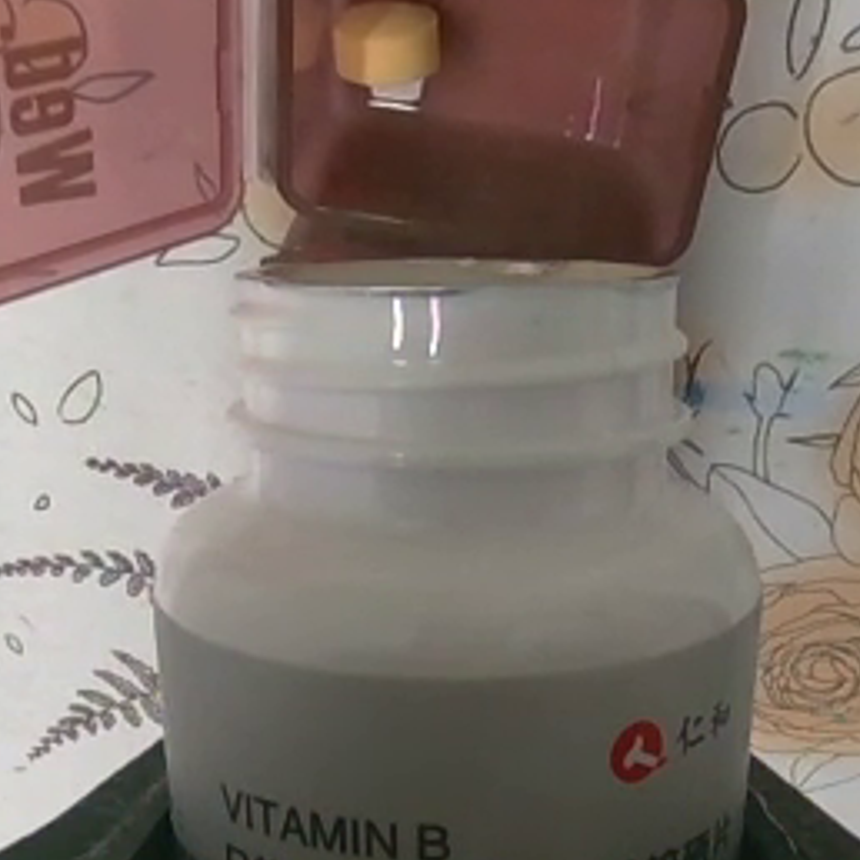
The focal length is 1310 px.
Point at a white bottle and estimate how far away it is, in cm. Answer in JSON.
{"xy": [458, 631], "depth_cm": 8.8}
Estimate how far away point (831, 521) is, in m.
0.17
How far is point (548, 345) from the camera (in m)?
0.09
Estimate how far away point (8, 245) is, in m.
0.10
